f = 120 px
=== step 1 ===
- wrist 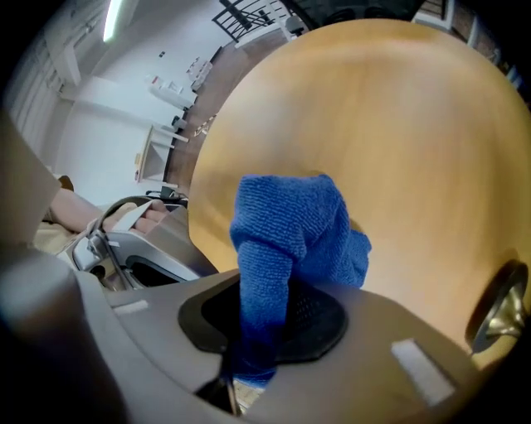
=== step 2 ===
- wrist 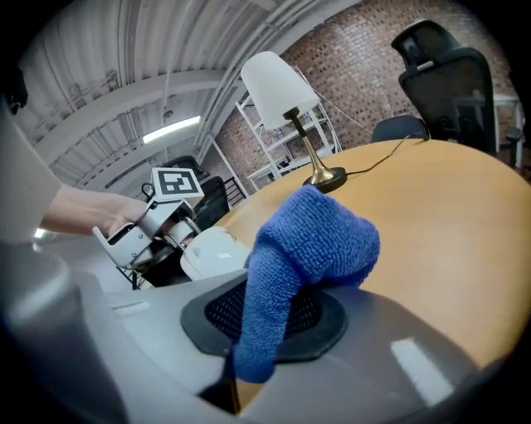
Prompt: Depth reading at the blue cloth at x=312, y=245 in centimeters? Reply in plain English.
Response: 6.4cm or so.

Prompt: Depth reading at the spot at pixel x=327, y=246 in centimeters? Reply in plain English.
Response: The camera is 6.3cm from the spot at pixel x=327, y=246.

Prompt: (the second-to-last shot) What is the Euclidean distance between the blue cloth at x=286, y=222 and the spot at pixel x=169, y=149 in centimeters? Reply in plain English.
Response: Approximately 337.9cm.

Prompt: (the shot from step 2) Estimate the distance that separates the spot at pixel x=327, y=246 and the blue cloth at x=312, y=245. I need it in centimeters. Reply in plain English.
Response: It comes to 0.9cm.

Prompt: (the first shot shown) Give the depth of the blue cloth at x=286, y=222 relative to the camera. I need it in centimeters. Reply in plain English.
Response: 7.1cm, roughly.

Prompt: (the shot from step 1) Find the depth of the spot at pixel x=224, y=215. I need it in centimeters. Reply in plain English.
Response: About 20.6cm.

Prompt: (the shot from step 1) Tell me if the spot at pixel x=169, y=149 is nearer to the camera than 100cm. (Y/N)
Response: N

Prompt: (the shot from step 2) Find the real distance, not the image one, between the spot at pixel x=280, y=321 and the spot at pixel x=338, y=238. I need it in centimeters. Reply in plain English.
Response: Around 6.9cm, point to point.

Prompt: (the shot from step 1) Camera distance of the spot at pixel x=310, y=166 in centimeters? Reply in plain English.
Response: 13.9cm from the camera.

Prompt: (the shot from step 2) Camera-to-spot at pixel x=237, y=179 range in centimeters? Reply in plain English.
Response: 395.7cm, roughly.

